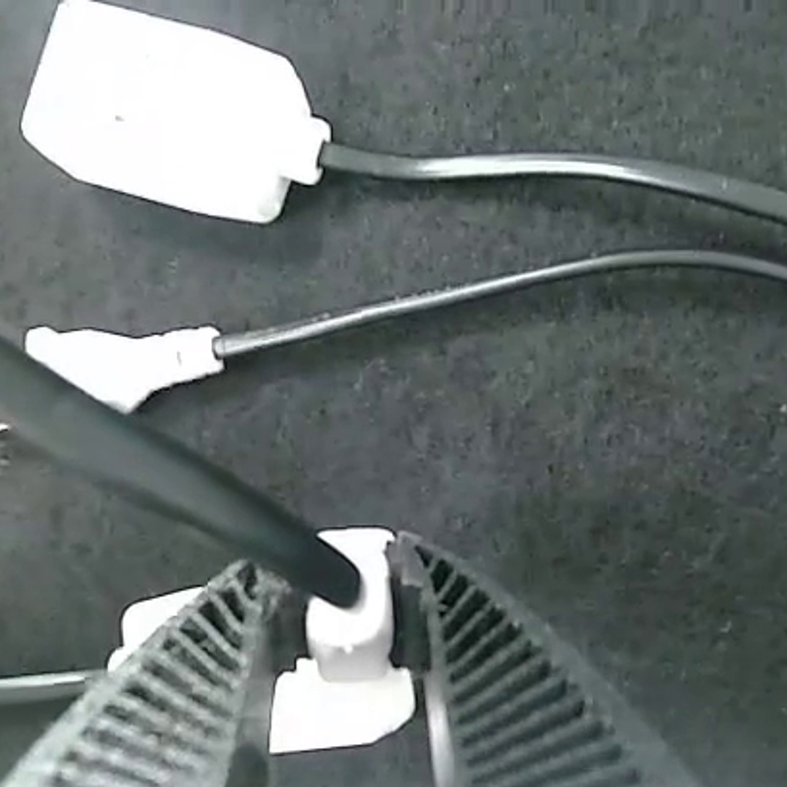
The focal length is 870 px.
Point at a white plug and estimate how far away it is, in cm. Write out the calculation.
Location: (185, 116)
Opposite edges: (35, 76), (318, 152)
Size in pixels = sqrt((318 - 35)**2 + (152 - 76)**2) = 293 px
True size ~ 5.8 cm
Distance from the camera = focal length * true size / size in pixels = 870 * 5.8 / 293 = 17.2 cm
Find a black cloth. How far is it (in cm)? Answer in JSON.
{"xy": [762, 491], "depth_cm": 14.7}
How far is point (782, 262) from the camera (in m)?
0.150
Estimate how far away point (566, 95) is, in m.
0.163
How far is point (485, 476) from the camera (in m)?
0.158
